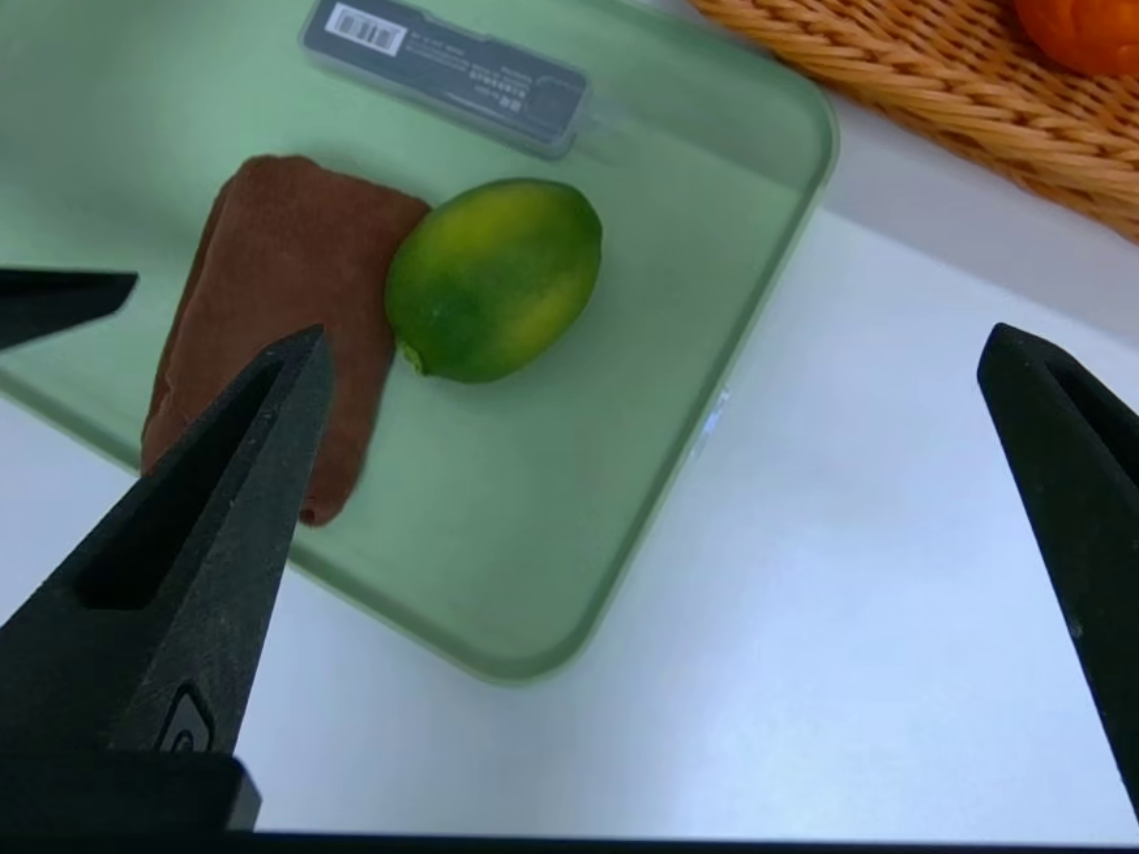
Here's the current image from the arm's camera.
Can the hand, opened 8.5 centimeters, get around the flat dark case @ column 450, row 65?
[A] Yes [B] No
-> [A] Yes
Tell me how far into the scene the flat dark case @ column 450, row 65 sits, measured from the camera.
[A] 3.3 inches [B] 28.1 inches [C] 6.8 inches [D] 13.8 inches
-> [D] 13.8 inches
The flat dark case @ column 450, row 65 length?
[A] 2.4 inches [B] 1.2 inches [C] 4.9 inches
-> [C] 4.9 inches
